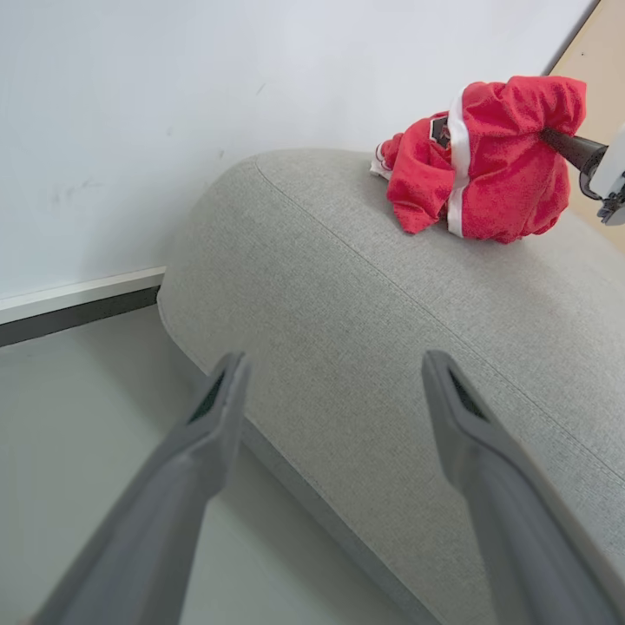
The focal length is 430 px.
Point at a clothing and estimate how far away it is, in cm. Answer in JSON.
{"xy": [473, 170], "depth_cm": 41.1}
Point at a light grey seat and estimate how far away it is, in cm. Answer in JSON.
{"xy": [303, 285], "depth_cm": 38.4}
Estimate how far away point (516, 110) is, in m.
0.381
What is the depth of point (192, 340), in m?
0.474
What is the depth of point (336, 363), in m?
0.378
